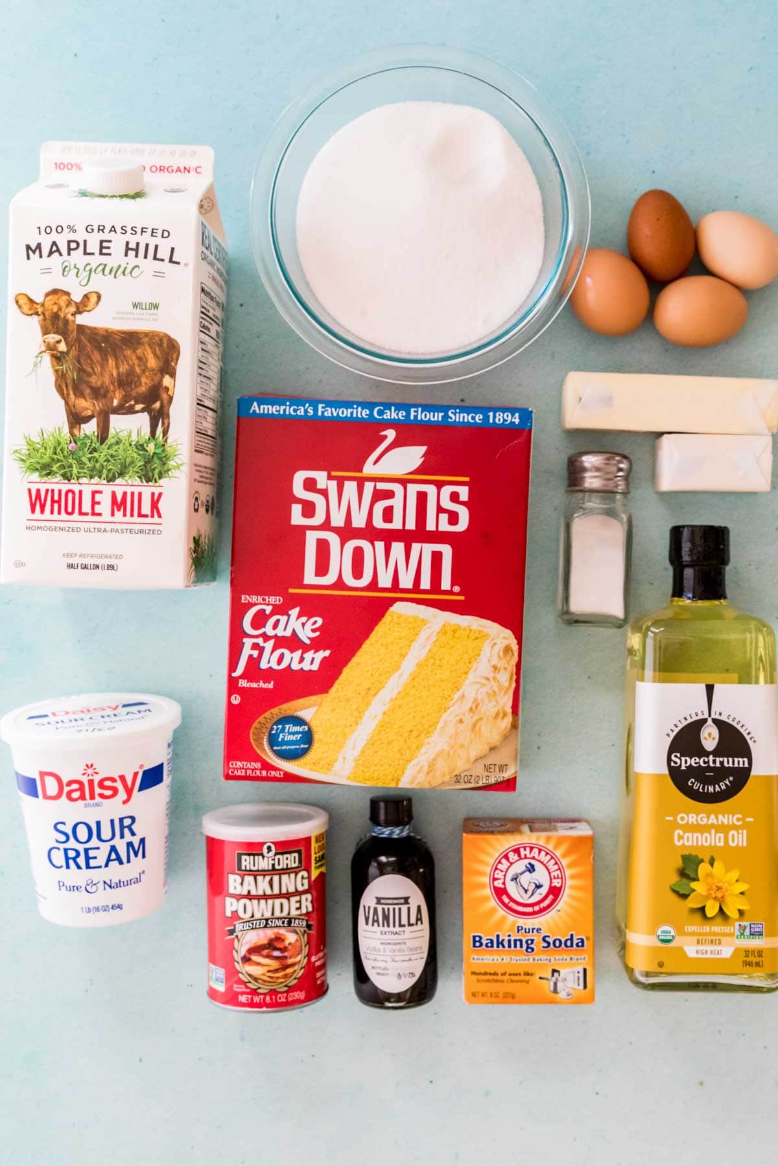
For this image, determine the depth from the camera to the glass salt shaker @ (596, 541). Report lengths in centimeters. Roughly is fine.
62 cm
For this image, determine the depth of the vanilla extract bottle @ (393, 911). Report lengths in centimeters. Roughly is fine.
60 cm
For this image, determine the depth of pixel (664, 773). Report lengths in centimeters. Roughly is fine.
60 cm
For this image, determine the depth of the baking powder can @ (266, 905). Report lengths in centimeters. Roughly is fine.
60 cm
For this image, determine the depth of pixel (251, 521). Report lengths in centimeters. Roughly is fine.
62 cm
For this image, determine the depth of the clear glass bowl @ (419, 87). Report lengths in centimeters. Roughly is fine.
62 cm
